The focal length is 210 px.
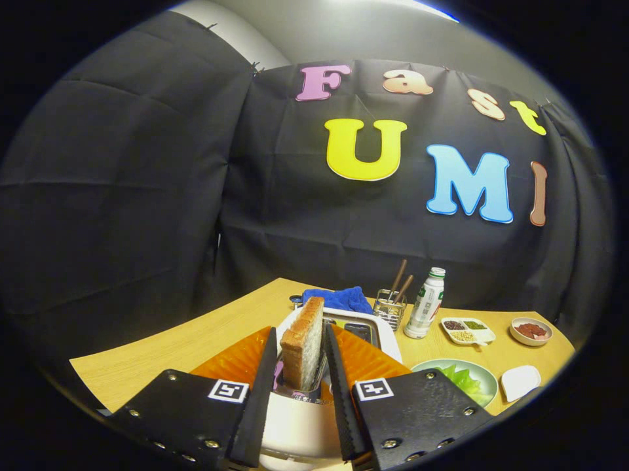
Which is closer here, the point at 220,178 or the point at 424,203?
the point at 424,203

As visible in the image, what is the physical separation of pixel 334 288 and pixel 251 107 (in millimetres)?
1022

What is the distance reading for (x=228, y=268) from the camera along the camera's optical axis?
885mm

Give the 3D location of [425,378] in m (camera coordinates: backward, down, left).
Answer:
(-0.060, 0.067, -0.048)

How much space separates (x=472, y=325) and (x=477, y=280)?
21.3cm

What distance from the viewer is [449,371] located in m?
0.250

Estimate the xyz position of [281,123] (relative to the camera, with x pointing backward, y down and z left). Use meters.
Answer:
(-0.811, -0.561, 0.136)

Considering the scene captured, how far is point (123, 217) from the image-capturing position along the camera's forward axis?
0.471 metres

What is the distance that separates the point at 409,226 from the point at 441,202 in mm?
152

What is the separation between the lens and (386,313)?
1.451ft

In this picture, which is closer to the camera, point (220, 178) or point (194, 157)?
point (194, 157)

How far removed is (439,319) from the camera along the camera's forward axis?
531 mm

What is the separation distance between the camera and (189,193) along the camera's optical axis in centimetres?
71.0

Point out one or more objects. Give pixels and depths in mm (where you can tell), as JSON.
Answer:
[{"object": "white toaster", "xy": [301, 429]}, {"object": "small bowl", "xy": [531, 330]}, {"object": "wooden table", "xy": [186, 347], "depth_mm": 306}, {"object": "blue cloth", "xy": [340, 297], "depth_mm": 509}, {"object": "orange mat", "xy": [366, 360], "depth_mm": 92}, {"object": "white bottle", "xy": [426, 304], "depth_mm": 410}]

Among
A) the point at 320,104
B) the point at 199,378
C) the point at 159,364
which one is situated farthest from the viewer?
the point at 320,104

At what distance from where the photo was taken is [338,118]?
747 mm

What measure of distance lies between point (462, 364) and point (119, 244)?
958 millimetres

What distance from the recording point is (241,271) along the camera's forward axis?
0.864 meters
